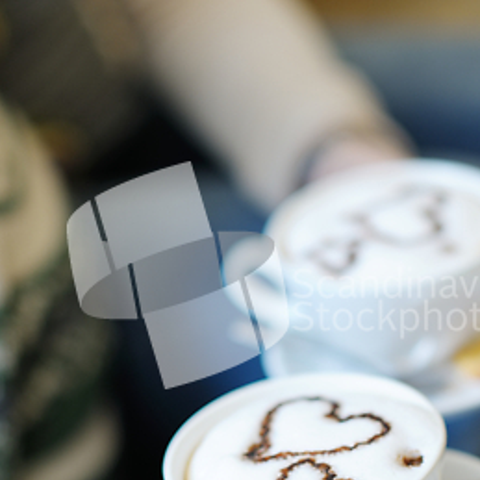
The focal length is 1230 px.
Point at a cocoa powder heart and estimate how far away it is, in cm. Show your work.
Position in the image: (328, 416)
Edge pixels: (245, 453), (386, 421)
Apparent span = √((386 − 245)² + (453 − 421)²) = 145 px
Real span ≈ 5.1 cm
Distance = focal length × real span ÷ apparent span = 1230 × 5.1 ÷ 145 = 43.3 cm
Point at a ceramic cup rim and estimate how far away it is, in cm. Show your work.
Position in the image: (256, 391)
Edge pixels: (164, 473), (442, 417)
Apparent span = √((442 − 164)² + (473 − 417)²) = 284 px
Real span ≈ 10.5 cm
Distance = focal length × real span ÷ apparent span = 1230 × 10.5 ÷ 284 = 45.5 cm
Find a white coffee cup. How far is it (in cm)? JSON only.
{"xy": [401, 293], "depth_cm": 53.9}
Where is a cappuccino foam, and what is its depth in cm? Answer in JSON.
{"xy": [312, 458], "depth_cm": 42.5}
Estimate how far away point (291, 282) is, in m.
0.54
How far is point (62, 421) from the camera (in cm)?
65.5
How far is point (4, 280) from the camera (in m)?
0.58
